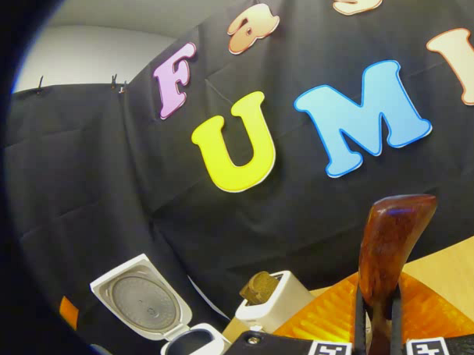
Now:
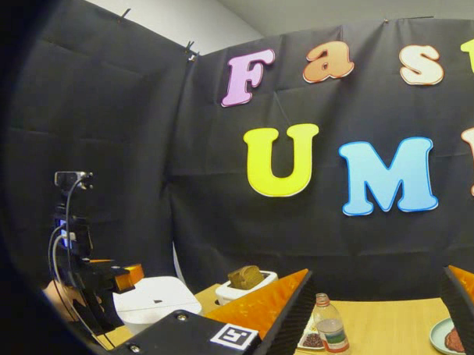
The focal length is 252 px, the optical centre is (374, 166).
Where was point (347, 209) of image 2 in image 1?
[331, 170]
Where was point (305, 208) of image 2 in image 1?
[285, 188]
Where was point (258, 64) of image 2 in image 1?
[181, 62]
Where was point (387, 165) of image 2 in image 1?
[358, 102]
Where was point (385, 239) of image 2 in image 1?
[390, 188]
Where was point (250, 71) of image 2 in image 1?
[176, 72]
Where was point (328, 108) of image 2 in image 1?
[266, 69]
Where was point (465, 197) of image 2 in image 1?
[459, 110]
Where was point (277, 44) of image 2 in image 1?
[195, 35]
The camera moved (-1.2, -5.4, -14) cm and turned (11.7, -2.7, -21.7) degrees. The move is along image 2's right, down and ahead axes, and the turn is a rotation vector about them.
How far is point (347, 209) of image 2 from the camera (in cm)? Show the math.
In image 1: (331, 170)
Lens distortion: too large to triangulate
Depth ≈ 91.6 cm
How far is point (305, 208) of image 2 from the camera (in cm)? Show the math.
In image 1: (285, 188)
Lens distortion: too large to triangulate
Depth ≈ 94.3 cm
